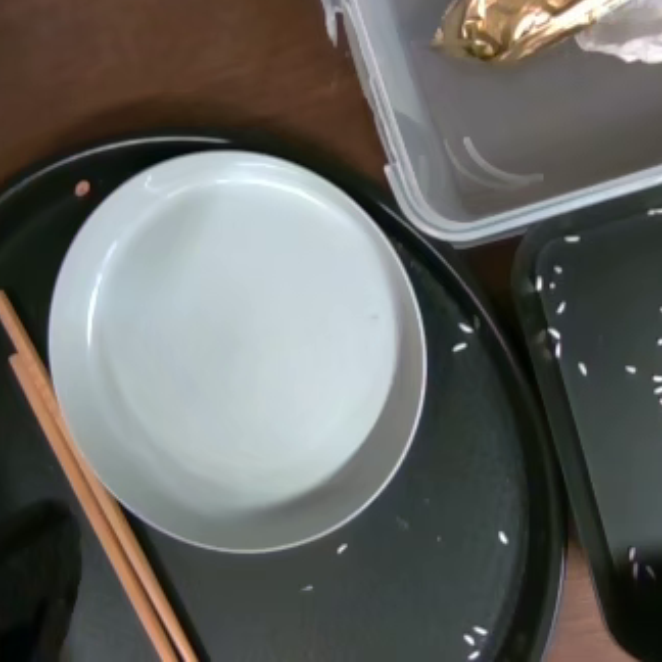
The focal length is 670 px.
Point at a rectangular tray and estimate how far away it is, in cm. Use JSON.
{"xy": [530, 139], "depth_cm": 28.9}
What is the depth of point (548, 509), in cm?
29.3
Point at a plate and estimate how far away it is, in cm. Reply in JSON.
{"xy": [235, 336], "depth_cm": 32.2}
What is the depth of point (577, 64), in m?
0.283
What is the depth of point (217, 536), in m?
0.325
